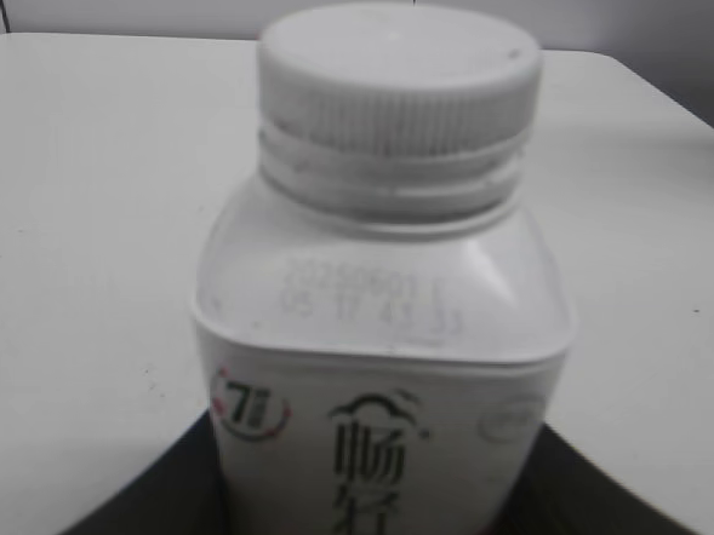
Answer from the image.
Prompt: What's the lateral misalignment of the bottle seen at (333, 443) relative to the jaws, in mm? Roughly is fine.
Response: 5 to the left

